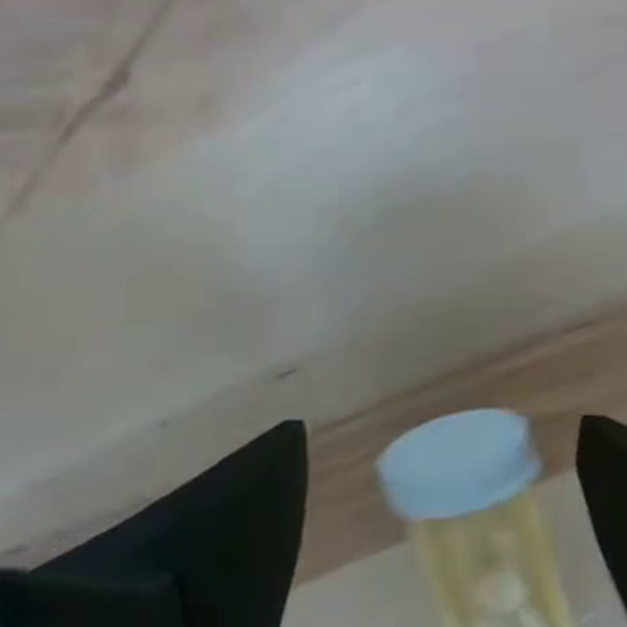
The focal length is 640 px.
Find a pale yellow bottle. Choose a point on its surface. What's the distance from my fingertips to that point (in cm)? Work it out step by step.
Where the fingertips would meet: at (439, 446), depth ≈ 11.0 cm
Pale yellow bottle: at (459, 467), depth ≈ 11.3 cm
Forward = object depth − fingertip depth = 11.3 − 11.0 = 0.3 cm
Right of the fingertips ≈ 0.4 cm
Down from the fingertips ≈ 0.4 cm
Straight-line distance = √(forward² + right² + down²) = √(0.3² + 0.4² + 0.4²) = 0.6 cm
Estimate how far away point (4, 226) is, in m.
0.122
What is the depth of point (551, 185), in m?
0.116
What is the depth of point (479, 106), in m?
0.114
